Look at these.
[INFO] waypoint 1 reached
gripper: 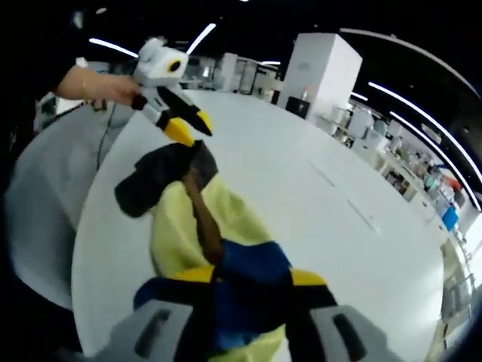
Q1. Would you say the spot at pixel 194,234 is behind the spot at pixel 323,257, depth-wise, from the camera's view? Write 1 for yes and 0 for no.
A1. 0

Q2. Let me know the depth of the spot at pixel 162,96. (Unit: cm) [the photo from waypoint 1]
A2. 22.0

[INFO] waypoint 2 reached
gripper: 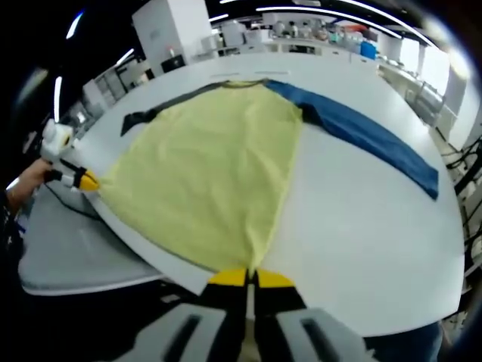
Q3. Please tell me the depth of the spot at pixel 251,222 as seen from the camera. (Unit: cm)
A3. 14.6

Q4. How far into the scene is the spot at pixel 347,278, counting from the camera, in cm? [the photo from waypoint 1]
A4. 17.2

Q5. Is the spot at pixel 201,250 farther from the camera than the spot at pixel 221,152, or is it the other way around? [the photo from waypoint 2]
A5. spot at pixel 221,152

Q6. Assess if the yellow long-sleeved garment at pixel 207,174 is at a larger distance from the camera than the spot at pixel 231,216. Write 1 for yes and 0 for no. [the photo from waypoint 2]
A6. 1

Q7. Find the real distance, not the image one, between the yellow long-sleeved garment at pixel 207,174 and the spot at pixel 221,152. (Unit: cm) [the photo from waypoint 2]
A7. 4.0

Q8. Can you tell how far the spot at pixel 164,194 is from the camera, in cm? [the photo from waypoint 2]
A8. 19.4

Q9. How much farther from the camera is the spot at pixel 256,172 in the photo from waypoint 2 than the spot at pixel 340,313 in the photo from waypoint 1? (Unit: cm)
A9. 14.1

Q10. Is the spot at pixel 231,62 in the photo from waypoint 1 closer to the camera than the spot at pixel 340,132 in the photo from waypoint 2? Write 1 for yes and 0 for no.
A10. 0

